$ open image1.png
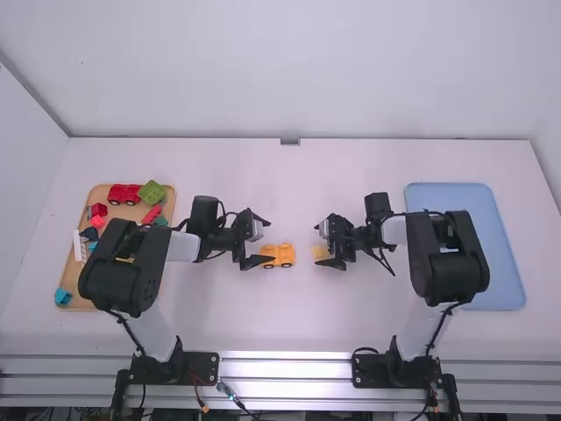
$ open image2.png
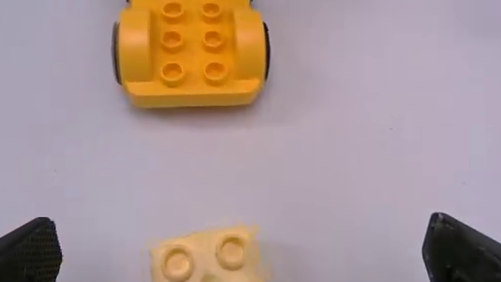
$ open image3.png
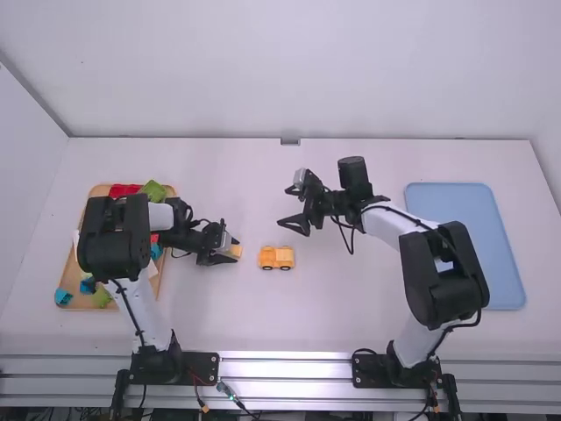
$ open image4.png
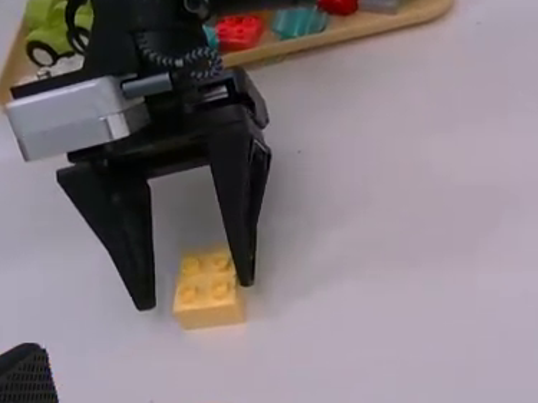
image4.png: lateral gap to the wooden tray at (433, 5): 9 centimetres right
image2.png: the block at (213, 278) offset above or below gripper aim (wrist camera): 2 centimetres down
